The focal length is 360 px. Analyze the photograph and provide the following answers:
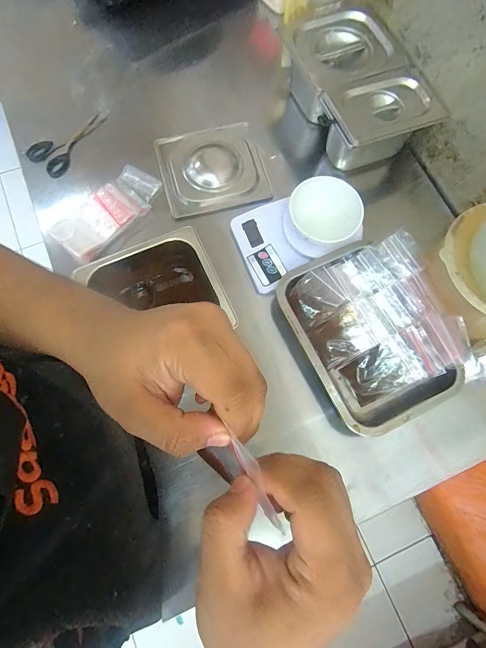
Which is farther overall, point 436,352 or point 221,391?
point 436,352

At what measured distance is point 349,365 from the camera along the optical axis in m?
0.545

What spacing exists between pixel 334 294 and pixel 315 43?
16.53 inches

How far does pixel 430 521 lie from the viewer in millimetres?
1147

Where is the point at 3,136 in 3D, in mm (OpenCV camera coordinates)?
(-1048, -822, 1598)

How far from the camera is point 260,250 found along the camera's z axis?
583mm

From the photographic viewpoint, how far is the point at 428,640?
107.3 centimetres

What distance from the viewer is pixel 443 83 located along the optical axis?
0.551m

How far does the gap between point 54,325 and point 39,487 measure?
0.376 ft

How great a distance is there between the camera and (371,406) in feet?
1.750

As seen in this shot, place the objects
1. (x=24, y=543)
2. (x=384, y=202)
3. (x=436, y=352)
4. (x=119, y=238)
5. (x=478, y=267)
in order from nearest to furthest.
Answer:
(x=24, y=543) < (x=478, y=267) < (x=436, y=352) < (x=119, y=238) < (x=384, y=202)

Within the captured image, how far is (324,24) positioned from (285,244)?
0.394 m

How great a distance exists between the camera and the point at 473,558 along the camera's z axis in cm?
100.3

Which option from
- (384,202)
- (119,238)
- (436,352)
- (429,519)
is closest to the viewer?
(436,352)

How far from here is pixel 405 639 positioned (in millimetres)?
1130

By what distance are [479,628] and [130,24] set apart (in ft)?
5.754

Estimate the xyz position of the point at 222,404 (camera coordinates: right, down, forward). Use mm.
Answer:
(-10, 40, 179)

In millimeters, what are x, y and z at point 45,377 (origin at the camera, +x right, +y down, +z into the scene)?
(-163, 44, 300)

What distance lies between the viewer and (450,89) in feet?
1.796

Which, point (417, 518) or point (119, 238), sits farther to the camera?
point (417, 518)

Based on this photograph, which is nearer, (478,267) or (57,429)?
(57,429)

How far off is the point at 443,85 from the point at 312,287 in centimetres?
36.8

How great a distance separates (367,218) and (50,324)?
0.704m
